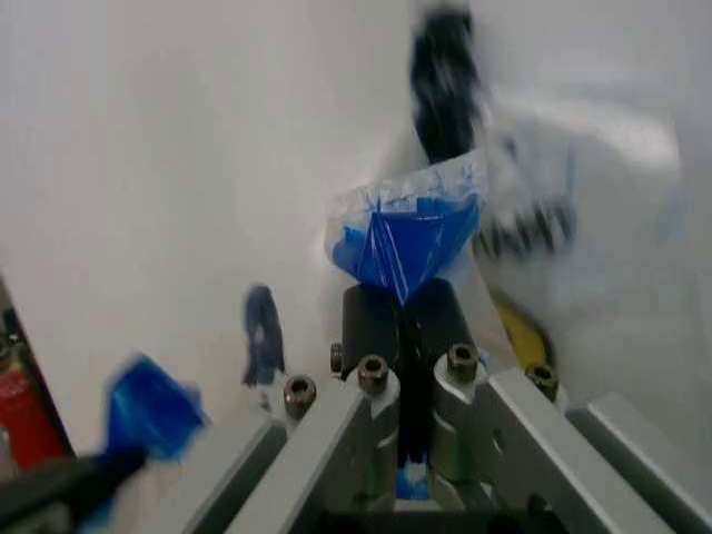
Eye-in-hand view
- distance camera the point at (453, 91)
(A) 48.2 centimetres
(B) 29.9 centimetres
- B
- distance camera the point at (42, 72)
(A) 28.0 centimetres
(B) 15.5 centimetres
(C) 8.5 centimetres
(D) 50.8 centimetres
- D
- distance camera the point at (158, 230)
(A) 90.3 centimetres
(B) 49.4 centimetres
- B
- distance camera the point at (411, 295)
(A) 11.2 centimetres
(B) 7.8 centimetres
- A
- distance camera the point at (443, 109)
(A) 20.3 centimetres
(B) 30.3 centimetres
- B
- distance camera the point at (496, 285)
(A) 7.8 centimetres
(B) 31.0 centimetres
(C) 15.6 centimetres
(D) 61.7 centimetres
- B
